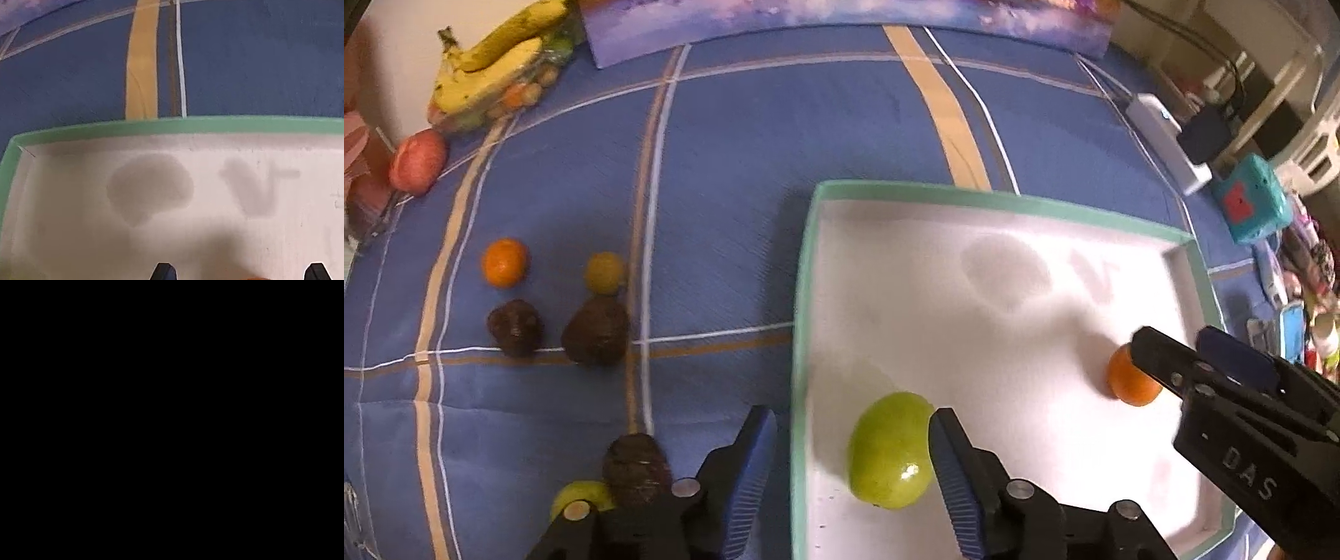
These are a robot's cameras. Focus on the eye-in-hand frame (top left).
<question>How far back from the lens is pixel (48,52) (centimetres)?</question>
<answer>30.9 cm</answer>
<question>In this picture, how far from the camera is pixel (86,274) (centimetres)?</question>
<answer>17.5 cm</answer>
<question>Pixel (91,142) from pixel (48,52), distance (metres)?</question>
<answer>0.163 m</answer>
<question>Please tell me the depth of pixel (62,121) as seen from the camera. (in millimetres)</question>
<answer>245 mm</answer>
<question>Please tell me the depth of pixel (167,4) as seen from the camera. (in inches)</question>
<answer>11.7 in</answer>
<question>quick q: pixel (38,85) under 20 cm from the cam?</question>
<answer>No</answer>
